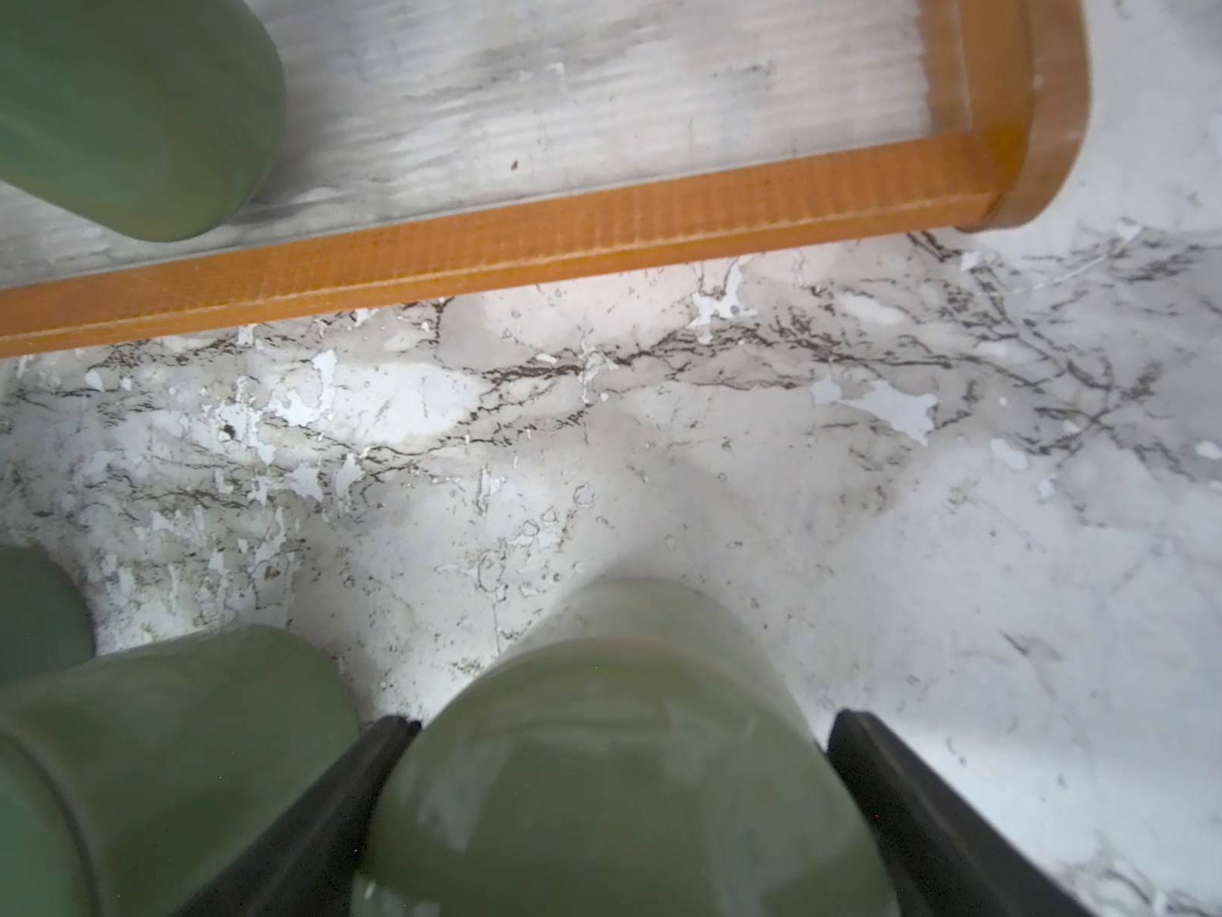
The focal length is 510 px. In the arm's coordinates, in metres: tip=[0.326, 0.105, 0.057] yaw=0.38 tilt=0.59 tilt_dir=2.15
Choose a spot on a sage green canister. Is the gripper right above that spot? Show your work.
Sage green canister: pixel (117, 103)
Where the gripper would land: (639, 669)
Gap right in the image ≈ -0.112 m
Gap up in the image ≈ 0.124 m
Image right, in the arm's axes = (cos(yaw), sin(yaw)) = (cos(0.38), sin(0.38)) = (0.929, 0.371)
Image up, in the arm's axes = (-sin(yaw), cos(yaw)) = (-0.371, 0.929)
Move = gap right × image right + gap up × image up = -0.112 × (0.929, 0.371) + 0.124 × (-0.371, 0.929) = (-0.150, 0.074) m
Target = tip + move = (0.326, 0.105) + (-0.150, 0.074) = (0.176, 0.179) m
Length of the move = √((-0.150)² + 0.074²) = 0.167 m
Lined up (within 0.02 m)? 0.167 ≥ 0.02, so no
